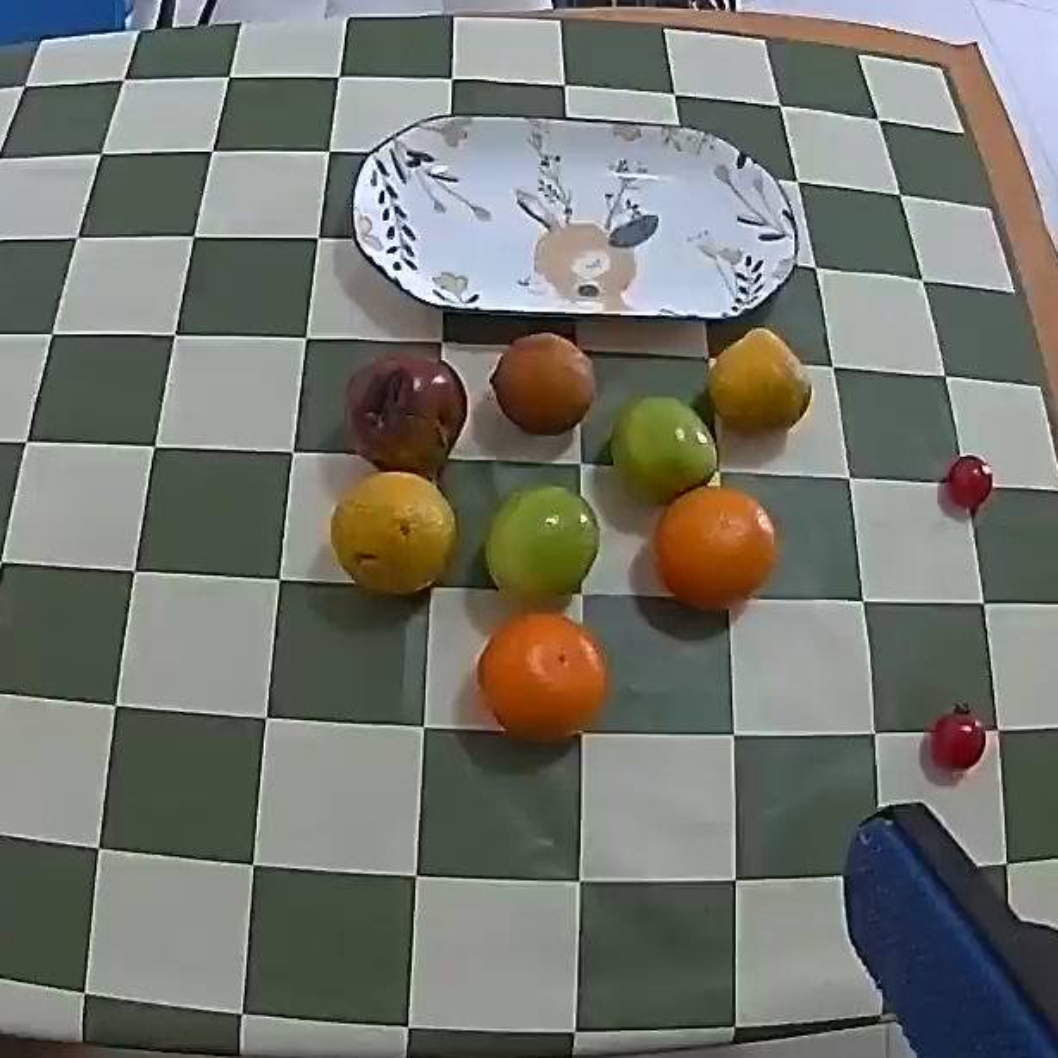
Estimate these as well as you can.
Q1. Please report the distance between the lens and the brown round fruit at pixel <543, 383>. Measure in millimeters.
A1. 554 mm.

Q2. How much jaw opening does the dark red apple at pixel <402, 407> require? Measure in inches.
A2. 2.5 in.

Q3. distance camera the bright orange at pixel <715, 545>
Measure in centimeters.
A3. 51.9 cm.

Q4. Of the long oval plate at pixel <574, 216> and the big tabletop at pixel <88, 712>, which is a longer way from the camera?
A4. The long oval plate.

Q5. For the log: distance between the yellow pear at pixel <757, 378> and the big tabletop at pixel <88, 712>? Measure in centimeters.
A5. 40.1 cm.

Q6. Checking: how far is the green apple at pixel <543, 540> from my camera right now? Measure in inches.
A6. 20.5 in.

